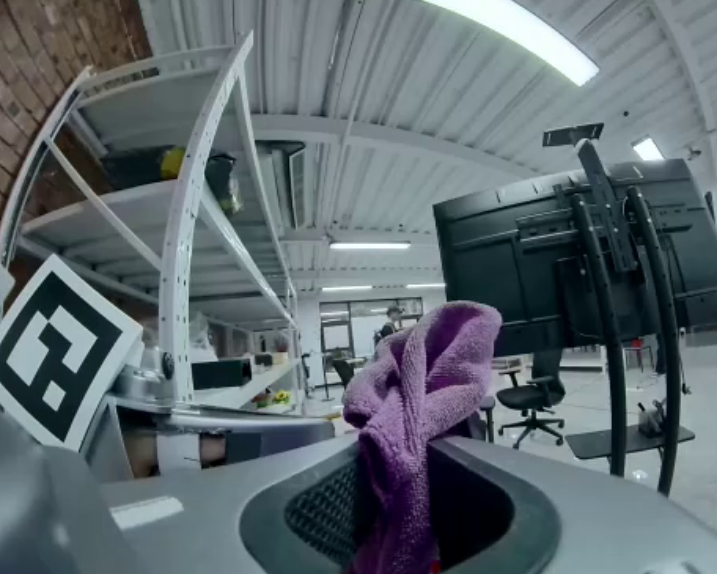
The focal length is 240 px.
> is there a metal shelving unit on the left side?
yes, there's a metal shelving unit on the left.
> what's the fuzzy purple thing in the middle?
a purple cloth
> What is the Euclidean distance between the cloth located at 412,439 and the spot at pixel 375,320, in m? Digits only.
4.27
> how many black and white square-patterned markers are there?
there's one black and white marker.
> Work out how far the spot located at 579,261 is from the camera's viewpoint. Use m. Digits only.
0.59
